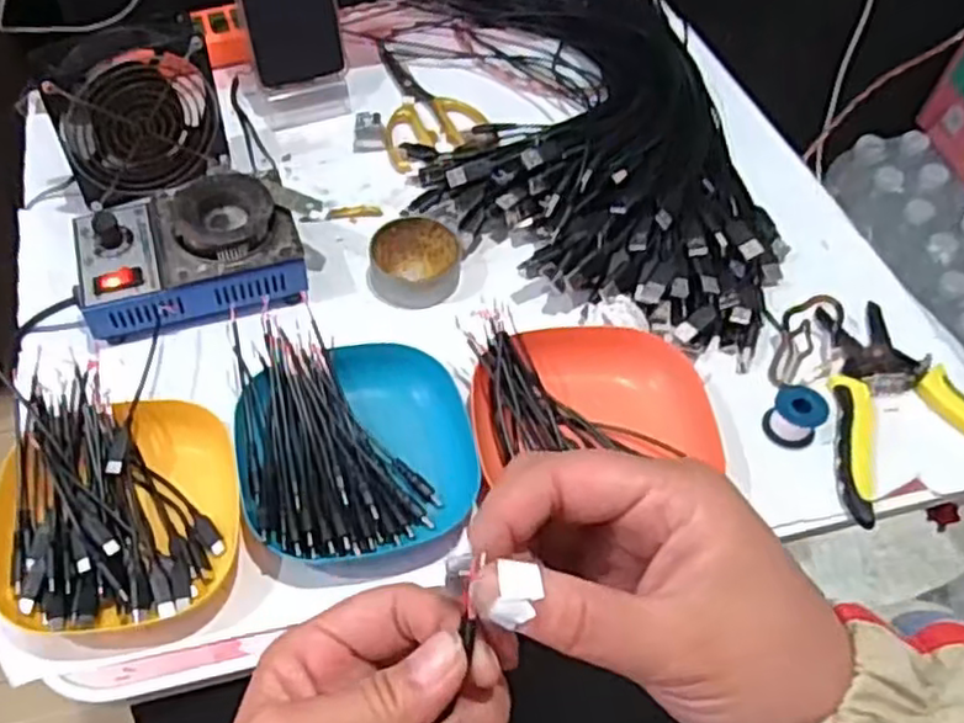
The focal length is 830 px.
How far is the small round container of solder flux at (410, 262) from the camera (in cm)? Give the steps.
Opposite edges: (368, 258), (461, 258)
Real span ≈ 6.6 cm
Span in pixels = 461 − 368 = 93 px
Distance = focal length × real span ÷ span in pixels = 830 × 6.6 ÷ 93 = 58.9 cm
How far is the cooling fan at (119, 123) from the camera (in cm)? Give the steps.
Opposite edges: (56, 135), (215, 83)
Real span ≈ 12.5 cm
Span in pixels = √((215 − 56)² + (135 − 83)²) = 167 px
Distance = focal length × real span ÷ span in pixels = 830 × 12.5 ÷ 167 = 62.1 cm
